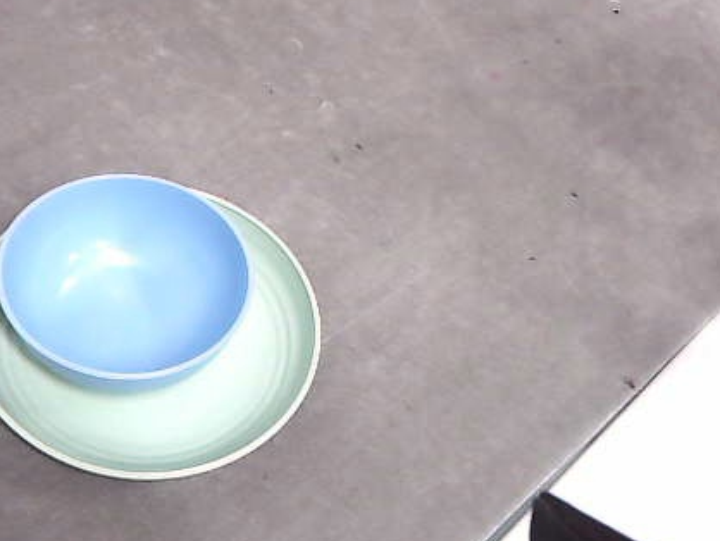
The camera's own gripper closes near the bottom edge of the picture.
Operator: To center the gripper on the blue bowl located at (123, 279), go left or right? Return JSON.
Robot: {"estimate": "left"}
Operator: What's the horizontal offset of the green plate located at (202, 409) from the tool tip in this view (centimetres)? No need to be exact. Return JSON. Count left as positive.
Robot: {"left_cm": 3}
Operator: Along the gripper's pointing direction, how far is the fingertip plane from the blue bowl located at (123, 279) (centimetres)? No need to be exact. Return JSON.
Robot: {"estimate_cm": 36}
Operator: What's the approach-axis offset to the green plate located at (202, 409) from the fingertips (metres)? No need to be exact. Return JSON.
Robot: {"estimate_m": 0.29}
